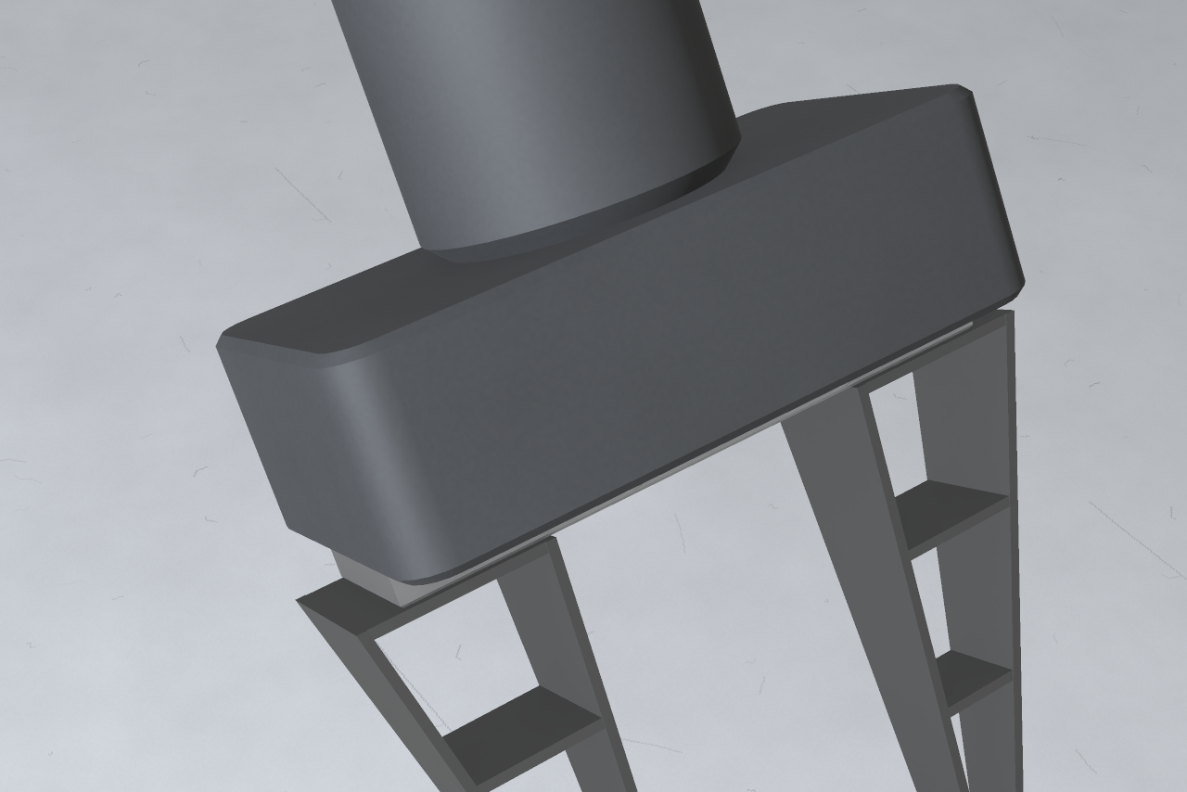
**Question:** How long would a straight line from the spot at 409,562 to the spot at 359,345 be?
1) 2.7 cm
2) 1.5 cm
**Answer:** 1

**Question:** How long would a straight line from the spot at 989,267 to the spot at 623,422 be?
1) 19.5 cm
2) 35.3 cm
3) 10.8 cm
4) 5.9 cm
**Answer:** 4

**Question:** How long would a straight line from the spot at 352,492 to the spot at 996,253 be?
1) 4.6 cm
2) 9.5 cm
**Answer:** 2

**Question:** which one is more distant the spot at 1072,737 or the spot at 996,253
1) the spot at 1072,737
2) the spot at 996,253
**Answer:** 1

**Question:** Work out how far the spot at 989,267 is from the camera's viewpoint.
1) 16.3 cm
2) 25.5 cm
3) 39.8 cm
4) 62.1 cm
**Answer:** 2

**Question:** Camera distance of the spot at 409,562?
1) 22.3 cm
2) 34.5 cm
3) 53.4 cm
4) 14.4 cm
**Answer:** 1

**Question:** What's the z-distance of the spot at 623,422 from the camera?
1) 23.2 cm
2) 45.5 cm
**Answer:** 1

